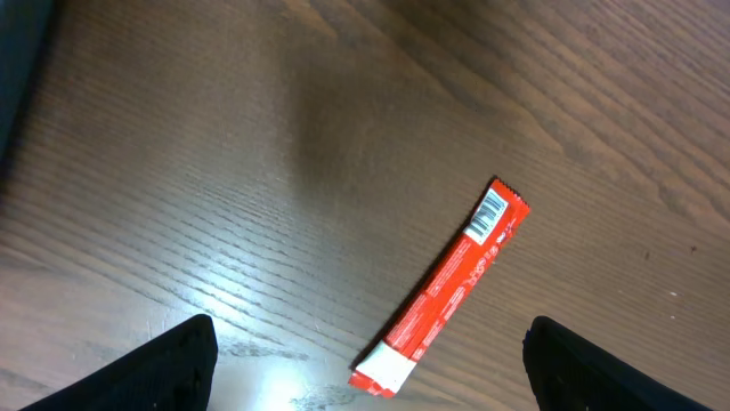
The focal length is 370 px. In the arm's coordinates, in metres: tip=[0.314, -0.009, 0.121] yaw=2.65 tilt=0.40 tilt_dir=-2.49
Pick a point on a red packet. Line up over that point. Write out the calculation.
Red packet: at (381, 372)
Spot straight below the gripper: (328, 242)
Offset right in the image ≈ 0.033 m
Offset up in the image ≈ -0.082 m
Image right, in the arm's axes = (cos(yaw), sin(yaw)) = (cos(2.65), sin(2.65)) = (-0.882, 0.472)
Image up, in the arm's axes = (-sin(yaw), cos(yaw)) = (-0.472, -0.882)
Move = offset right × image right + offset up × image up = 0.033 × (-0.882, 0.472) + (-0.082) × (-0.472, -0.882) = (0.010, 0.088) m
Target = tip + move = (0.314, -0.009) + (0.010, 0.088) = (0.324, 0.079) m
Length of the move = √(0.010² + 0.088²) = 0.089 m
Already lined up (within 0.02 m)? 0.089 ≥ 0.02, so no
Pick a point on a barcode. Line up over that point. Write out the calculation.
Barcode: at (491, 211)
Spot straight below the gripper: (328, 242)
Offset right in the image ≈ 0.100 m
Offset up in the image ≈ 0.019 m
Image right, in the arm's axes = (cos(yaw), sin(yaw)) = (cos(2.65), sin(2.65)) = (-0.882, 0.472)
Image up, in the arm's axes = (-sin(yaw), cos(yaw)) = (-0.472, -0.882)
Move = offset right × image right + offset up × image up = 0.100 × (-0.882, 0.472) + 0.019 × (-0.472, -0.882) = (-0.097, 0.030) m
Target = tip + move = (0.314, -0.009) + (-0.097, 0.030) = (0.217, 0.021) m
Length of the move = √((-0.097)² + 0.030²) = 0.102 m
Already lined up (within 0.02 m)? 0.102 ≥ 0.02, so no
